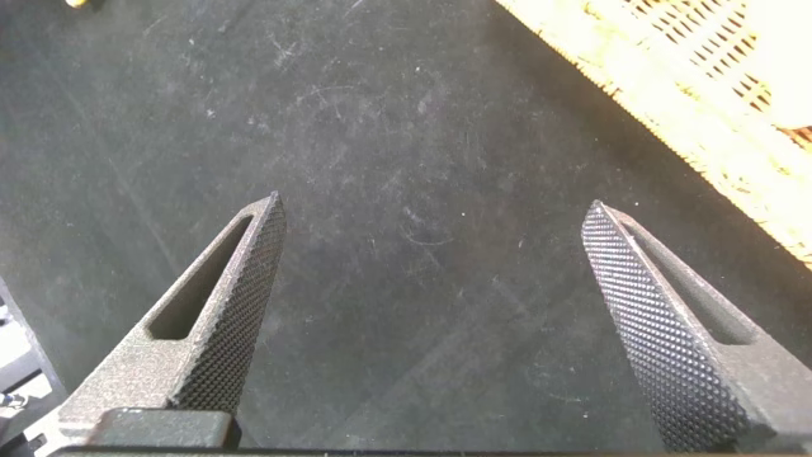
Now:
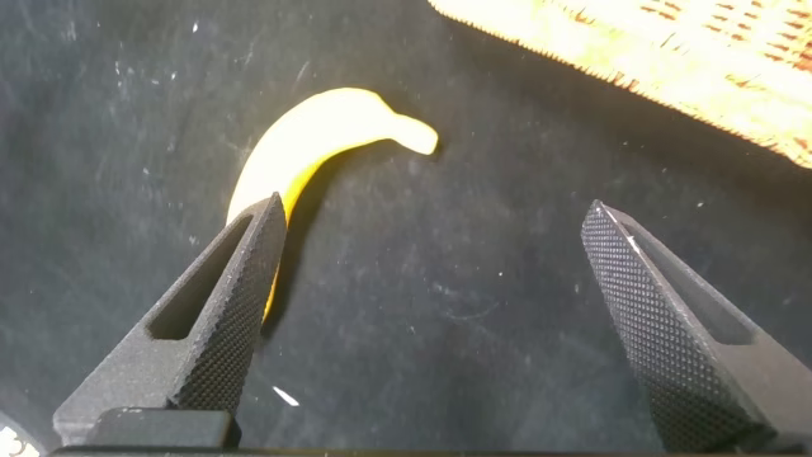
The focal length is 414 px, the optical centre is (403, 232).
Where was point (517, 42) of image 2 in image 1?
[538, 33]
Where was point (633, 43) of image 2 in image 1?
[621, 42]
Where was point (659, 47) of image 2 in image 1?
[637, 47]
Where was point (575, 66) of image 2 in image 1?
[577, 66]
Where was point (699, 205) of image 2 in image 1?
[636, 204]
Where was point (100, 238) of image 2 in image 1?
[127, 86]
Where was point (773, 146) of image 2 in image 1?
[704, 173]
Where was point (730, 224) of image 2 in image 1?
[655, 226]
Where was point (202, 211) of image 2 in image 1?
[229, 90]
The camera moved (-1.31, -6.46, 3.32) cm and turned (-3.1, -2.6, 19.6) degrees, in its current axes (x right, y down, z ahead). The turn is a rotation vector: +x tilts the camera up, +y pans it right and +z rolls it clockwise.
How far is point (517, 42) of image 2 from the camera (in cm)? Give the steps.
Match in image 1: (538, 33)
Lens distortion: small
With the camera's turn undone = (538, 33) rotated by (3.1, 2.6, -19.6) degrees = (481, -37)
Disparity in y = -37 - 42 = -79 px
Pixels from centre = -37 - 232 = -269 px
Depth = (focal length × move down - pixels from centre × move ahead) / disparity = (414 × (-6.46) - (-269) × 3.32) / (-79) = (-2674.44 - (-893.08)) / (-79) = -1781.36 / (-79) = 22.5 cm
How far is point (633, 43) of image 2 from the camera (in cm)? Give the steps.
Match in image 1: (621, 42)
Lens distortion: small
With the camera's turn undone = (621, 42) rotated by (3.1, 2.6, -19.6) degrees = (567, -60)
Disparity in y = -60 - 43 = -103 px
Pixels from centre = -60 - 232 = -292 px
Depth = (focal length × move down - pixels from centre × move ahead) / disparity = (414 × (-6.46) - (-292) × 3.32) / (-103) = (-2674.44 - (-969.44)) / (-103) = -1705 / (-103) = 16.6 cm
